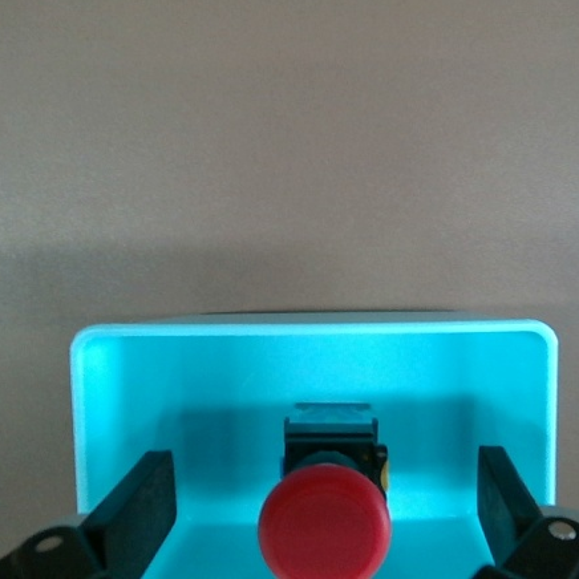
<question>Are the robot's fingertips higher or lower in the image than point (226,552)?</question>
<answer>higher</answer>
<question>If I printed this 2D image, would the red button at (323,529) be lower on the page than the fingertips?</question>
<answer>yes</answer>
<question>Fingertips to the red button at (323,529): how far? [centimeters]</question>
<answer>2.6 cm</answer>
